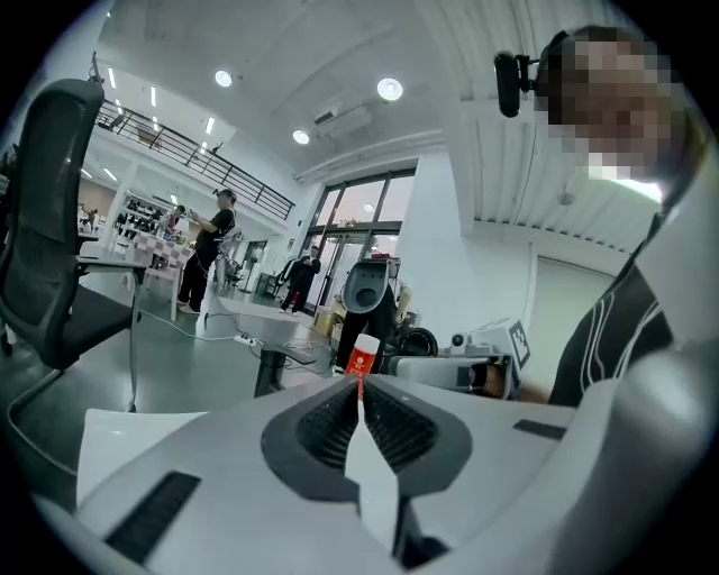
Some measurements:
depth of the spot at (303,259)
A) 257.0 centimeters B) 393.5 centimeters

B) 393.5 centimeters

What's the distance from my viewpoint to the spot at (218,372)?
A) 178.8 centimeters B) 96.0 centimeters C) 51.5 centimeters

B) 96.0 centimeters

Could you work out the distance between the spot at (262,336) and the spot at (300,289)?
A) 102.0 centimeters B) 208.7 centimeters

B) 208.7 centimeters

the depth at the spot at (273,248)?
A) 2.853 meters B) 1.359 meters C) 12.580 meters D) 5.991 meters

D) 5.991 meters

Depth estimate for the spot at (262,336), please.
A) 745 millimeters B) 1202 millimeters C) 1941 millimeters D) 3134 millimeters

C) 1941 millimeters

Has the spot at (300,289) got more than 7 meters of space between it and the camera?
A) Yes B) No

B) No

